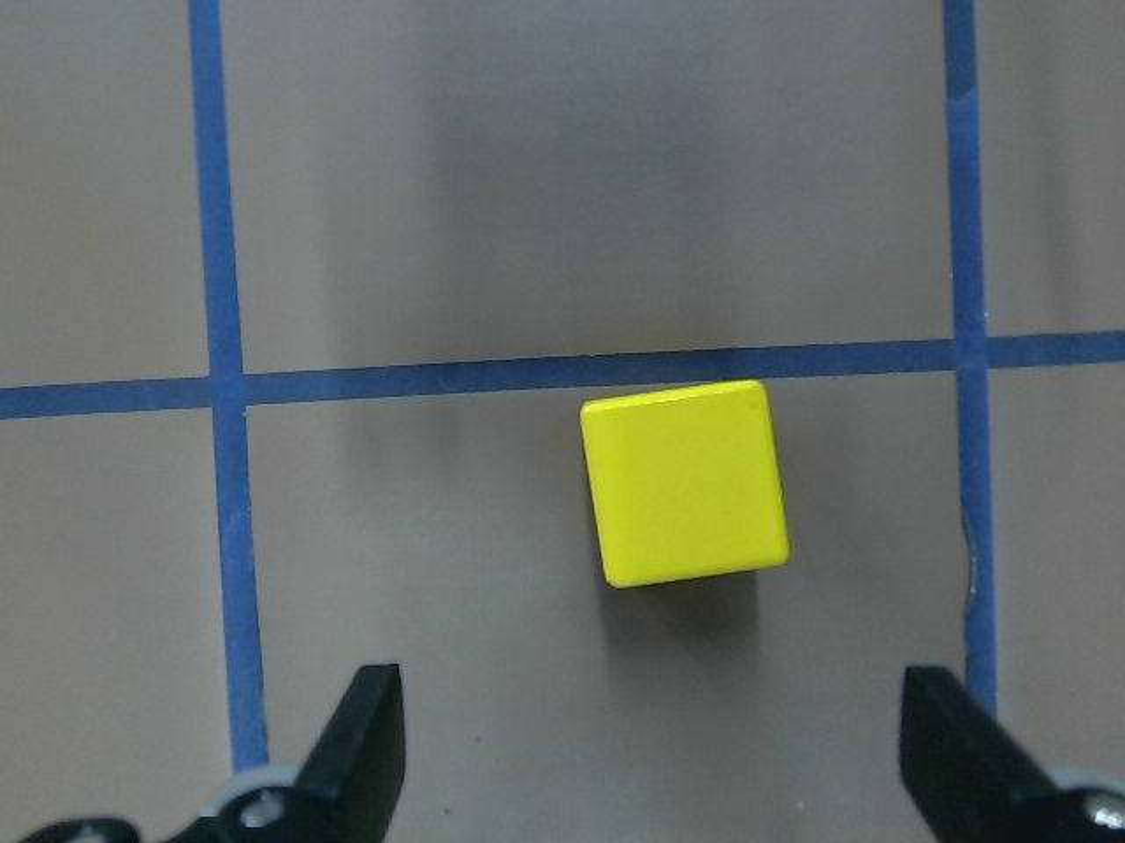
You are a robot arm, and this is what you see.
What width must the gripper clear to close on the block @ 681,461? I need it in centimetres. Round it. -> ~5cm
Looking at this photo, what's the depth of the block @ 681,461? I need it in centimetres. Round it. -> ~22cm
